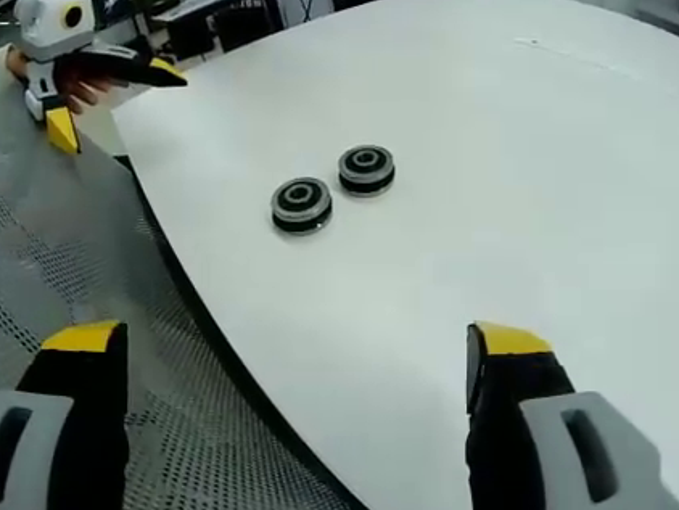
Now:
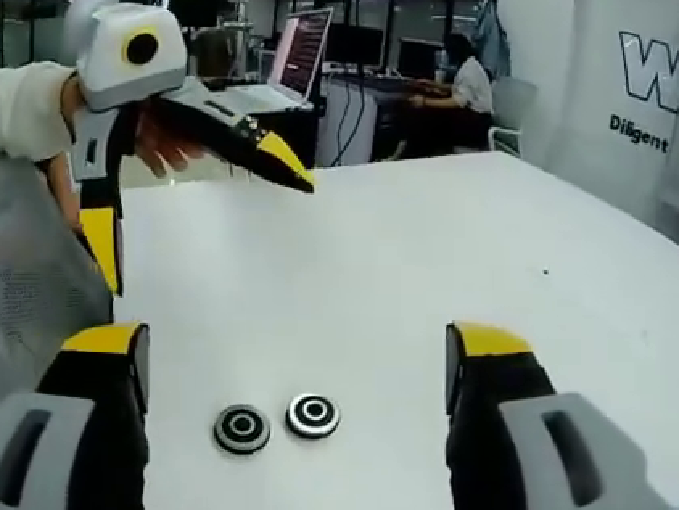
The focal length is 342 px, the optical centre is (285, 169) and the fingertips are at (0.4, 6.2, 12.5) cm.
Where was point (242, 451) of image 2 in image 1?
[308, 222]
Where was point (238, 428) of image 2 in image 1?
[295, 197]
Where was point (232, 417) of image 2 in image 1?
[286, 191]
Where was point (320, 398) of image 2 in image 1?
[368, 148]
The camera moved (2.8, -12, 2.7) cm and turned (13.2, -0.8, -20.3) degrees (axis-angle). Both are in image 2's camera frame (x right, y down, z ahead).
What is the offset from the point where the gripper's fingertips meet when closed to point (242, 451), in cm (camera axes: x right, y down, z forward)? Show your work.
Match in image 1: (308, 222)
Lens distortion: too large to triangulate
Depth: about 19.0 cm
Right of the camera: about -3.3 cm
Down from the camera: about 21.2 cm
From the fingertips = (right, down, depth) - fingertips = (-3.3, 21.2, 19.0) - (0.4, 6.2, 12.5) = (-3.7, 15.0, 6.5) cm
Would the fingertips close on that exact spot? no
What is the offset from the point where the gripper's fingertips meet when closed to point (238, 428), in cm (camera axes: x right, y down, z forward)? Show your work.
Match in image 1: (295, 197)
Lens distortion: too large to triangulate
Depth: about 20.2 cm
Right of the camera: about -3.5 cm
Down from the camera: about 19.6 cm
From the fingertips = (right, down, depth) - fingertips = (-3.5, 19.6, 20.2) - (0.4, 6.2, 12.5) = (-3.9, 13.4, 7.7) cm
Would the fingertips close on that exact spot? no
